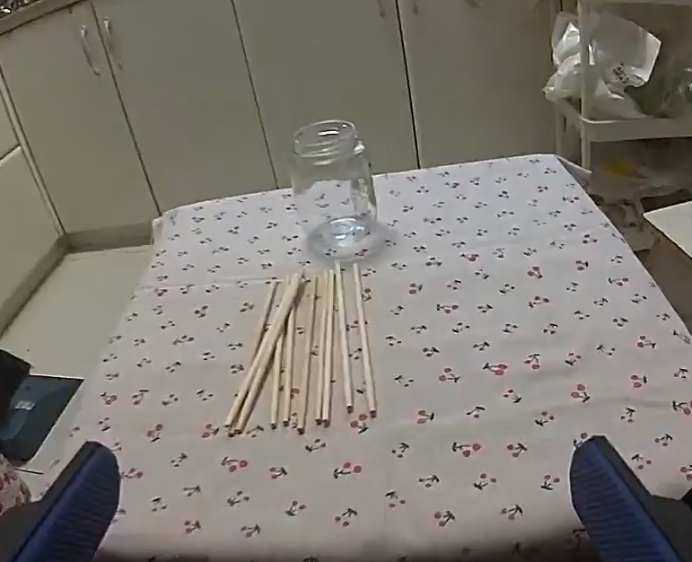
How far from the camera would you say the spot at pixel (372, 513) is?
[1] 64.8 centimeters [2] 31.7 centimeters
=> [2] 31.7 centimeters
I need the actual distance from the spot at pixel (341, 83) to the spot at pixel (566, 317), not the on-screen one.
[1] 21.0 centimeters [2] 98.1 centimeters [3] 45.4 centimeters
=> [2] 98.1 centimeters
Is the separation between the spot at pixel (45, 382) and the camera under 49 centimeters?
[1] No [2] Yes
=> [1] No
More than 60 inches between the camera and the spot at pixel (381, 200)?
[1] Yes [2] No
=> [2] No
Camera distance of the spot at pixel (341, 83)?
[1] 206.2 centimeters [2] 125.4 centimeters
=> [2] 125.4 centimeters
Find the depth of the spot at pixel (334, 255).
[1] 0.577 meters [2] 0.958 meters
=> [1] 0.577 meters
